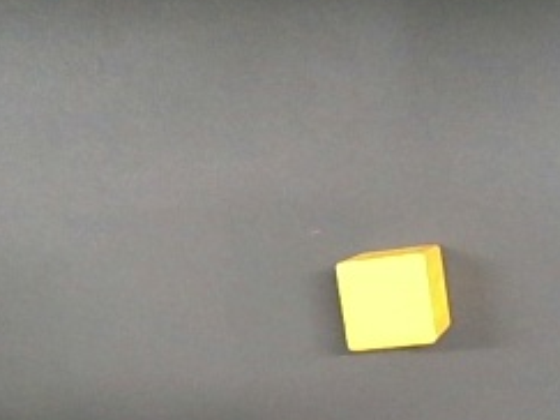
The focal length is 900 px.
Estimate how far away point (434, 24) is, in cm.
50.6
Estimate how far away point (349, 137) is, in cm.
52.4
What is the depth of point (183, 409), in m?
0.566
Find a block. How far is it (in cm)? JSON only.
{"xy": [392, 291], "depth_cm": 48.3}
